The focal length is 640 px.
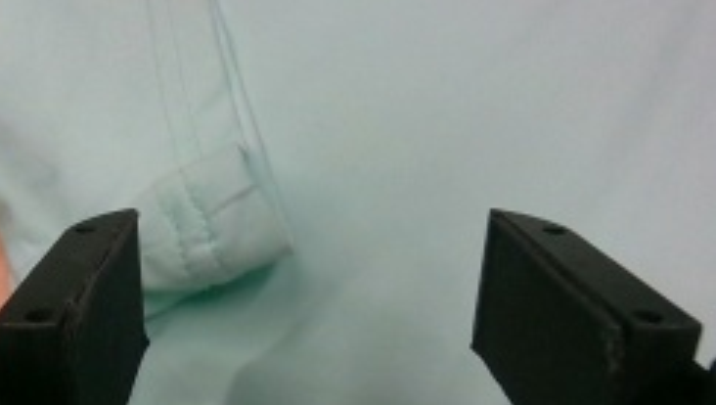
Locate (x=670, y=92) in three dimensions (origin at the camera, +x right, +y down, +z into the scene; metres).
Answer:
(0.078, -0.027, 0.177)

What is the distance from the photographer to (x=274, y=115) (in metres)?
0.163

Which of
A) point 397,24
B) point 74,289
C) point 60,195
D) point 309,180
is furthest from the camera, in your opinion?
point 397,24

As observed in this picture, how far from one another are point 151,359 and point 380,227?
0.058 meters

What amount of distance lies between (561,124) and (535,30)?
0.109ft

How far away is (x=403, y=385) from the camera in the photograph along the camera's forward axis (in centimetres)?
12.7

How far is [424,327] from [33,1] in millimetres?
143

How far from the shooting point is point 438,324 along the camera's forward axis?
13.5 centimetres

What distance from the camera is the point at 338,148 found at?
159 millimetres

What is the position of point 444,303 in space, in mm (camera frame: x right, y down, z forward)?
(18, 22, 138)

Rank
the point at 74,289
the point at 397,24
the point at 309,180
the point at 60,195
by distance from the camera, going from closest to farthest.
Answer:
the point at 74,289
the point at 60,195
the point at 309,180
the point at 397,24

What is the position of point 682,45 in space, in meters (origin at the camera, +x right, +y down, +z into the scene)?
(0.085, -0.041, 0.187)

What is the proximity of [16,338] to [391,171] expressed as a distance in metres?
0.105

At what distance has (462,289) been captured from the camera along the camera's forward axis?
14.0cm

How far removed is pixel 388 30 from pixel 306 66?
26 millimetres

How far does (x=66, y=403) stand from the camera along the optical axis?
65mm

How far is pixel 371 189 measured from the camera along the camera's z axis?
0.153m

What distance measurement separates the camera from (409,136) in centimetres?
16.2

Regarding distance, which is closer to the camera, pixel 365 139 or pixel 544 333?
pixel 544 333

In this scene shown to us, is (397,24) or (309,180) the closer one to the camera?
(309,180)

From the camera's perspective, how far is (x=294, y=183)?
0.152 m

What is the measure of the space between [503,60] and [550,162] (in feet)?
0.112

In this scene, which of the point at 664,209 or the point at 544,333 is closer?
the point at 544,333
